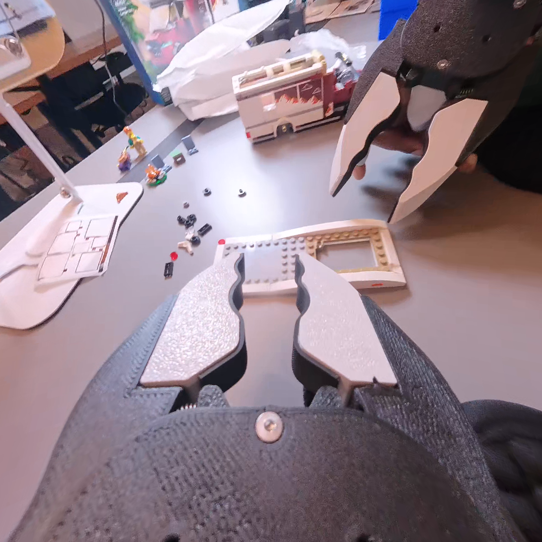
1. What depth would a depth sensor at the camera report for the smooth matt table at column 264, row 181 in centimeters? Answer in a sentence.
Judging by eye, the smooth matt table at column 264, row 181 is 28.6cm from the camera.
2. Give the 3D distance separating the grey table at column 293, row 181 and the studded plastic roof panel at column 290, row 248. (Unit: centimeters) Answer in a sentence.
distance from the grey table at column 293, row 181 to the studded plastic roof panel at column 290, row 248 is roughly 10.8cm
3. Give me the depth of the paper sheet at column 76, row 249. (Unit: centimeters) Answer in a sentence.
The z-distance from the camera to the paper sheet at column 76, row 249 is 26.9cm.
